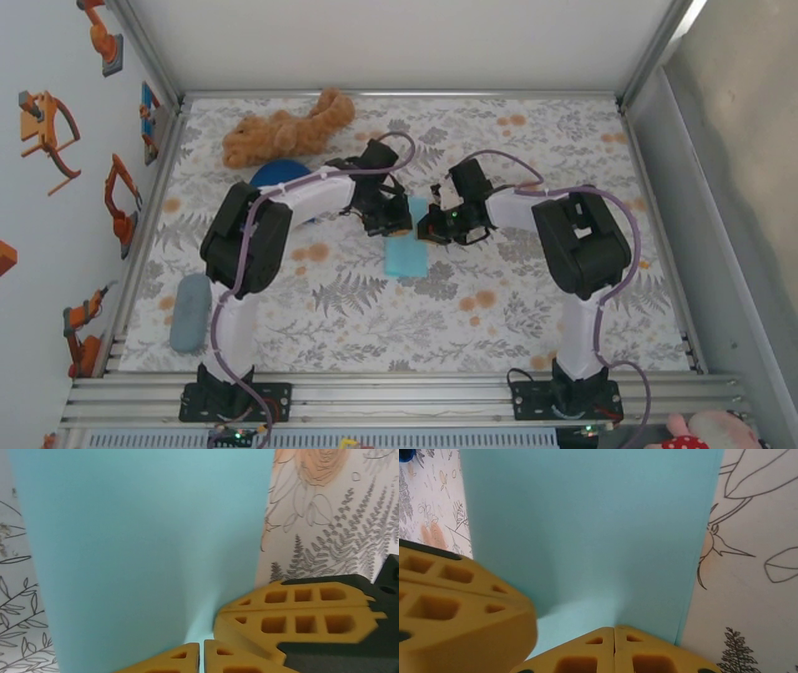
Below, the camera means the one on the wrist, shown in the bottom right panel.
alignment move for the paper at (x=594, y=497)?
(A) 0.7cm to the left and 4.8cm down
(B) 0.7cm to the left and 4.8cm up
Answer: B
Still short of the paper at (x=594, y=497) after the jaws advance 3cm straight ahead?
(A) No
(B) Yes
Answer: A
